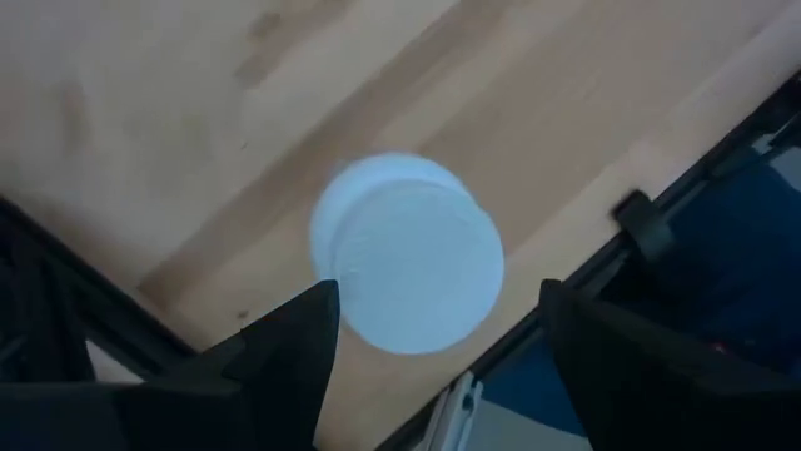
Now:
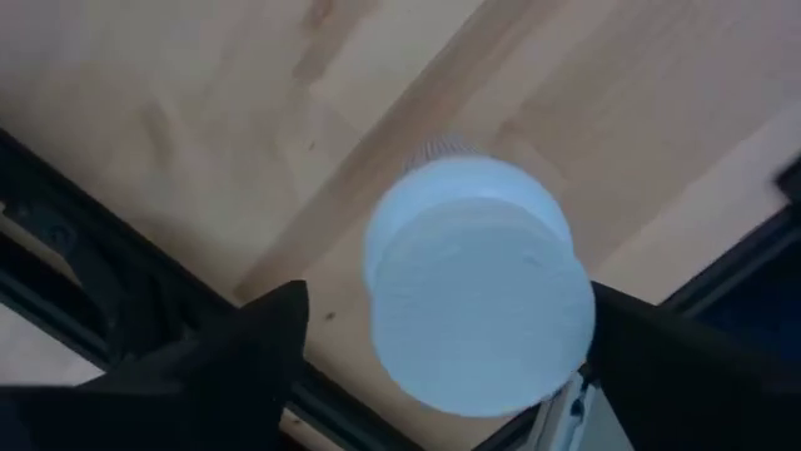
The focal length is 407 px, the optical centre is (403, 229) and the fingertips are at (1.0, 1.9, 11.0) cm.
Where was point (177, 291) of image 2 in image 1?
[71, 280]
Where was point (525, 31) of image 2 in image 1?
[447, 67]
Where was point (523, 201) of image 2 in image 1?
[452, 187]
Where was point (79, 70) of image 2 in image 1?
out of view
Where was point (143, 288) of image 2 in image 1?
[32, 274]
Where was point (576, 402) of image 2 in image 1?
[467, 397]
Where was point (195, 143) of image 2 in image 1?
[117, 129]
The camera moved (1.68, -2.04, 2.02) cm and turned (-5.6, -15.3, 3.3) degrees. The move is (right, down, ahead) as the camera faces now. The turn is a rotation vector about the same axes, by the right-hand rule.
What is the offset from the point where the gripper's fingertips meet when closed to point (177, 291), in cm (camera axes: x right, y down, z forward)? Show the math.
In image 1: (71, 280)
Lens distortion: small
Corrected for the turn = (71, 280) rotated by (5.6, 15.3, -3.3) degrees = (226, 248)
Disparity in x = 226 − 177 = 49 px
Pixels from centre = 226 − 403 = -177 px
Depth = (focal length × move right − pixels from centre × move ahead) ÷ disparity = (407 × 1.68 − (-177) × 2.02) ÷ 49 = (683.76 − (-357.54)) ÷ 49 = 1041.3 ÷ 49 = 21.3 cm
Right of the camera = (x − centre x) × depth ÷ focal length = (177 − 403) × 21.3 ÷ 407 = -11.8 cm
Down from the camera = (y − centre y) × depth ÷ focal length = (291 − 229) × 21.3 ÷ 407 = 3.2 cm
Offset = (right, down, depth) − fingertips = (-11.8, 3.2, 21.3) − (1.0, 1.9, 11.0) = (-12.8, 1.3, 10.3) cm
Between the fingers? no
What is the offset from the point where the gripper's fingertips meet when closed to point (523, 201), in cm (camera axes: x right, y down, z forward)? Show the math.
In image 1: (452, 187)
Lens distortion: small
Corrected for the turn = (452, 187) rotated by (5.6, 15.3, -3.3) degrees = (567, 135)
Disparity in y = 135 − 201 = -66 px
Pixels from centre = 135 − 229 = -94 px
Depth = (focal length × move down − pixels from centre × move ahead) ÷ disparity = (407 × (-2.04) − (-94) × 2.02) ÷ (-66) = (-830.28 − (-189.88)) ÷ (-66) = -640.4 ÷ (-66) = 9.7 cm
Right of the camera = (x − centre x) × depth ÷ focal length = (523 − 403) × 9.7 ÷ 407 = 2.9 cm
Down from the camera = (y − centre y) × depth ÷ focal length = (201 − 229) × 9.7 ÷ 407 = -0.7 cm
Offset = (right, down, depth) − fingertips = (2.9, -0.7, 9.7) − (1.0, 1.9, 11.0) = (1.9, -2.6, -1.3) cm
Between the fingers? no
